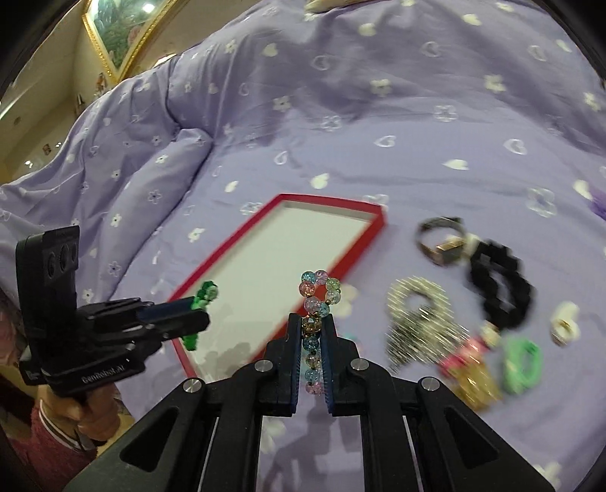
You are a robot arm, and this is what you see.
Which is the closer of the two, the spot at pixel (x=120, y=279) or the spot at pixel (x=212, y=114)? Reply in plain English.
The spot at pixel (x=120, y=279) is closest.
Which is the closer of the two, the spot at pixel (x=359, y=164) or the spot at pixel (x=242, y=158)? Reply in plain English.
The spot at pixel (x=359, y=164) is closest.
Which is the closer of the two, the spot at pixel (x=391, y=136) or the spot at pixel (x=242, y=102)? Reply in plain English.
The spot at pixel (x=391, y=136) is closest.
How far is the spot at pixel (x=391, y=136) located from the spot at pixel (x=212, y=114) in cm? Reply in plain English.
My estimate is 56.6 cm.
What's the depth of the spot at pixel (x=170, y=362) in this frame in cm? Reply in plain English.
The camera is 24.9 cm from the spot at pixel (x=170, y=362).
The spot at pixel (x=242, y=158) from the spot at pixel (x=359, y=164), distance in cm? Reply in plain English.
Roughly 34.9 cm.
